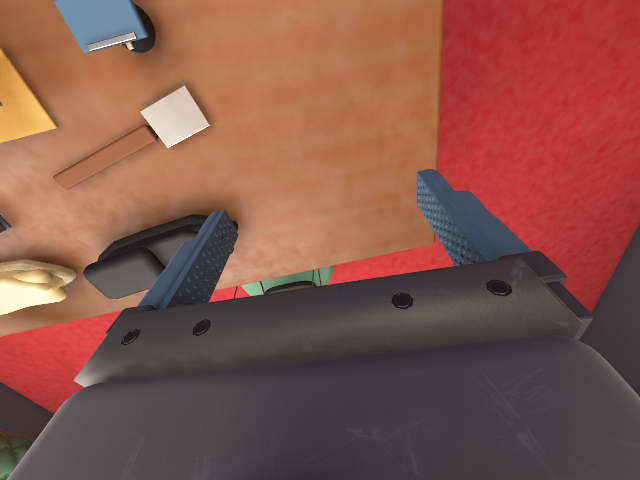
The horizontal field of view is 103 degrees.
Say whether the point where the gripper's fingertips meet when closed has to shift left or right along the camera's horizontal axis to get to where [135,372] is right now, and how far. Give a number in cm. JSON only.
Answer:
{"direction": "left", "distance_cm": 4.3}

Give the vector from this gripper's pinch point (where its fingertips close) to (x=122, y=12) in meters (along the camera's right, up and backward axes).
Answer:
(-0.205, 0.217, -0.114)

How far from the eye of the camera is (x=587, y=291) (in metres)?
1.86

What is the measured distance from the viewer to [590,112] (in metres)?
1.20

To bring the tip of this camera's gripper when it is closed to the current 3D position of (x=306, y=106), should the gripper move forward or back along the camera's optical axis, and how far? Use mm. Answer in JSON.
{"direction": "forward", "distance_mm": 238}

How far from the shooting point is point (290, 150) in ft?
1.39

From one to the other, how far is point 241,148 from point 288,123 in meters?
0.09

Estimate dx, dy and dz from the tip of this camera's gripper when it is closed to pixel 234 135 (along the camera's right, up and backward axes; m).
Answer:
(-0.135, 0.145, -0.253)

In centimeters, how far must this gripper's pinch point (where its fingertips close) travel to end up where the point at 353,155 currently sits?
31.3

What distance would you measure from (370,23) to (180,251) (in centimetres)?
39.2

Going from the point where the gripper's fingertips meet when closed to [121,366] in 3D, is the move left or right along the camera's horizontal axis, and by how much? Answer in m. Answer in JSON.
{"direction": "left", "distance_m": 0.048}

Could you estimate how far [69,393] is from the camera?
2091 mm

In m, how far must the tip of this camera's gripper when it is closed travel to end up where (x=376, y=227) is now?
0.38

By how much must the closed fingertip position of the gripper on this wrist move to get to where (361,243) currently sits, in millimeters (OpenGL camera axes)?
(86, -27, -380)

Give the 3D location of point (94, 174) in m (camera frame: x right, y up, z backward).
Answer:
(-0.366, 0.106, -0.414)

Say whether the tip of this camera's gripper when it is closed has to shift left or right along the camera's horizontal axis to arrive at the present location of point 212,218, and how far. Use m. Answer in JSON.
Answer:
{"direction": "left", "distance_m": 0.061}

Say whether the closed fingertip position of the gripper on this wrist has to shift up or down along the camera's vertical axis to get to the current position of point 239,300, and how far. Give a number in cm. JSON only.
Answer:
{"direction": "down", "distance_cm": 3.7}

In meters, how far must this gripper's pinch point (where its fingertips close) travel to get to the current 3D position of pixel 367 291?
0.10

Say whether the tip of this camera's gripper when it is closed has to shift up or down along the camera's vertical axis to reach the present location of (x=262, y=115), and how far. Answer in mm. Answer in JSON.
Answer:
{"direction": "up", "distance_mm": 171}

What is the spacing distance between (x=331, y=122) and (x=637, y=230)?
2.28 meters
